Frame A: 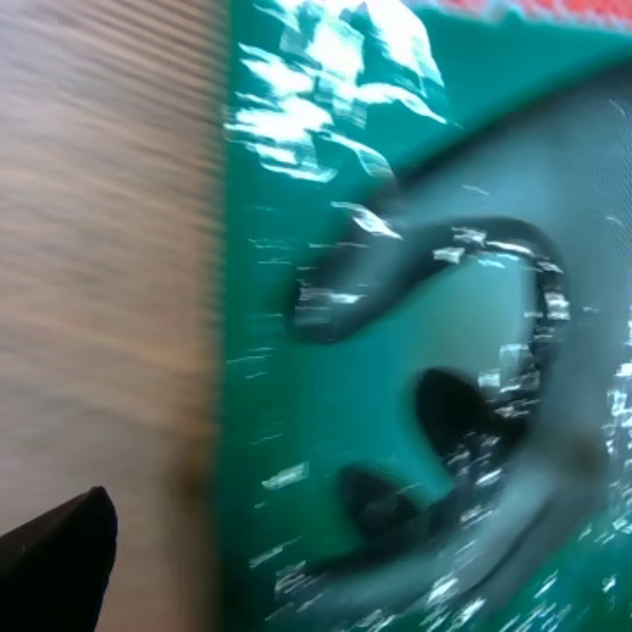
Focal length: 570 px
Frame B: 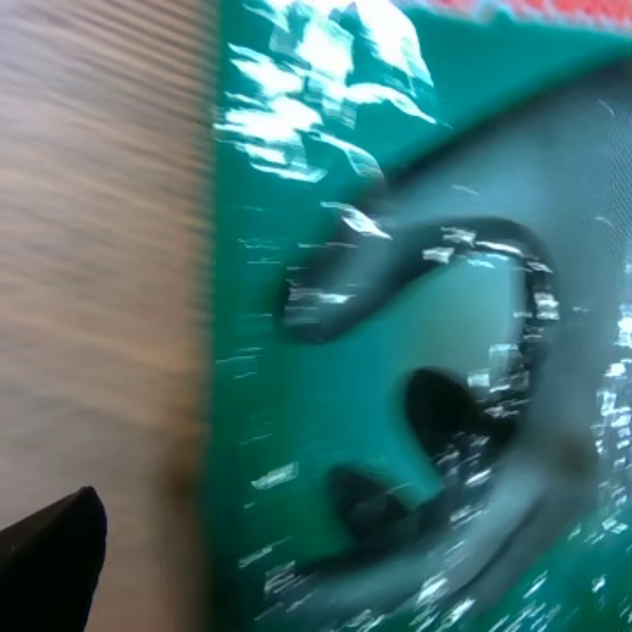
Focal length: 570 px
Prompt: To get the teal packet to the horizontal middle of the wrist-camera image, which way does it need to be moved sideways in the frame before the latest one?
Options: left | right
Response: left

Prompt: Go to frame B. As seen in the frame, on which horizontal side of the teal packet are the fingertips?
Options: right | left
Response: left

